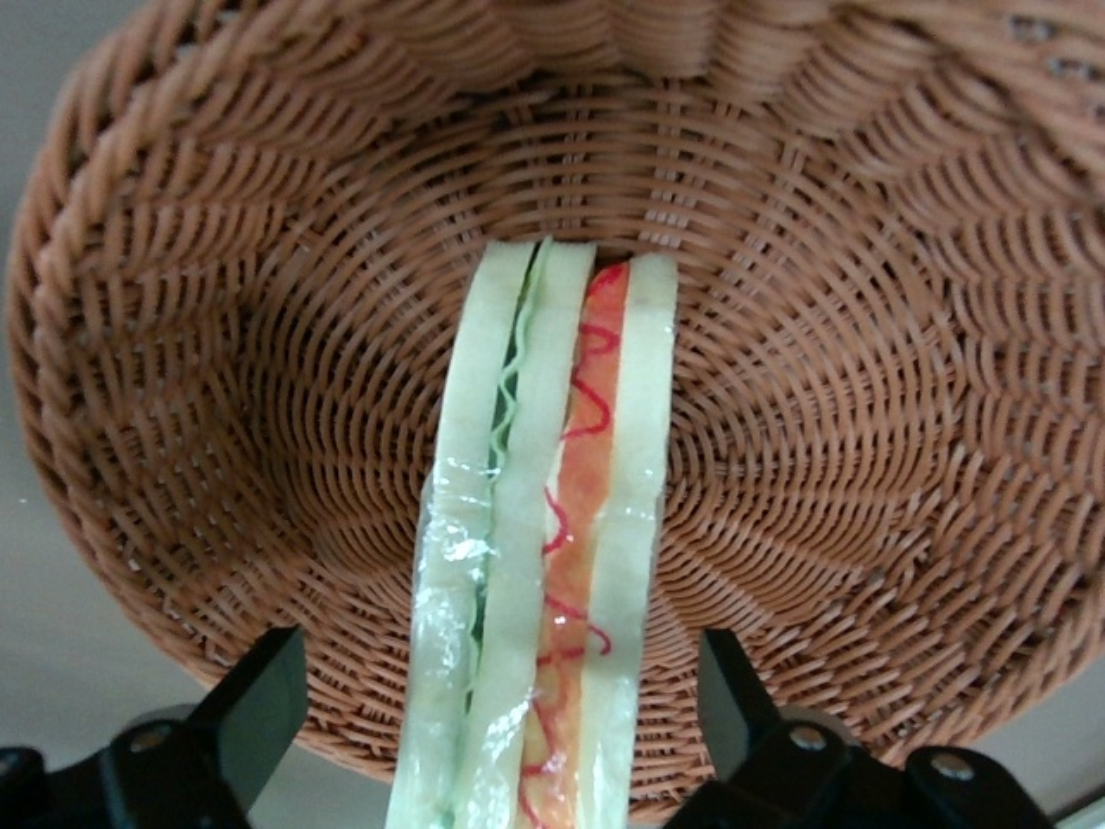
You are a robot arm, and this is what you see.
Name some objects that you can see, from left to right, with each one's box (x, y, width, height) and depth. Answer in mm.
brown wicker basket: [9, 0, 1096, 820], 172 mm
plastic-wrapped sandwich: [387, 240, 290, 589], 142 mm

